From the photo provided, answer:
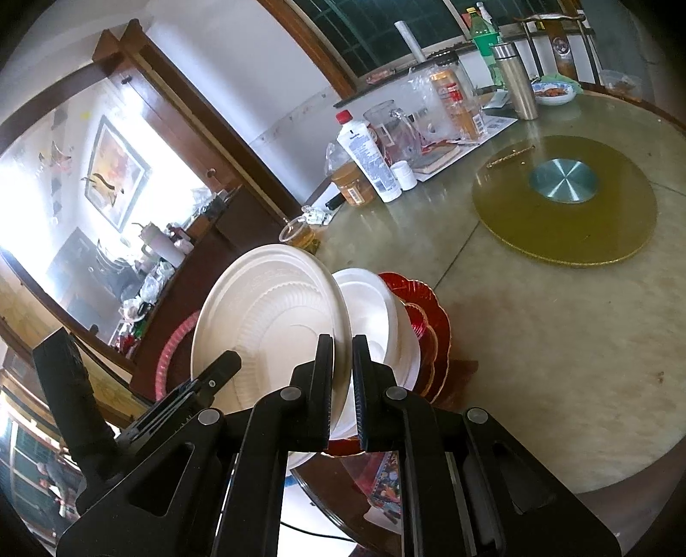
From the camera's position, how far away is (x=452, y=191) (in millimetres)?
416

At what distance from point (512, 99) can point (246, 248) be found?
1.353 metres

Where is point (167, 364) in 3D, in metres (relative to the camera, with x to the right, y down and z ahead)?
(-0.673, 0.334, 0.836)

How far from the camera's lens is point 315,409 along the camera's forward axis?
7.5cm

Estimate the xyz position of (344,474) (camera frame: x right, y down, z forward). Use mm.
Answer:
(5, 216, 234)

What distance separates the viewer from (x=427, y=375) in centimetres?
20.6

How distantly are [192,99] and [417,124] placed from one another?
1.538 meters

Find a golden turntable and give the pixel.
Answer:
(562, 201)

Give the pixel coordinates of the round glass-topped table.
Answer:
(558, 364)

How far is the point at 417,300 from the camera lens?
10.06 inches

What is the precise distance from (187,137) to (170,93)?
34.5 centimetres

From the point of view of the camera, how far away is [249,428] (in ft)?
0.202

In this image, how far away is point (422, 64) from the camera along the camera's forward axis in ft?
3.519

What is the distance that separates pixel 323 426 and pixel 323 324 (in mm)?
104

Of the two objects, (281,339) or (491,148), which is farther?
(491,148)

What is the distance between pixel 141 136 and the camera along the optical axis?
1.052m

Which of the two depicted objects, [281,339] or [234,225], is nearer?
[281,339]

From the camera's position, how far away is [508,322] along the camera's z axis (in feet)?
0.791

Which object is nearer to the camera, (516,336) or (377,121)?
(516,336)
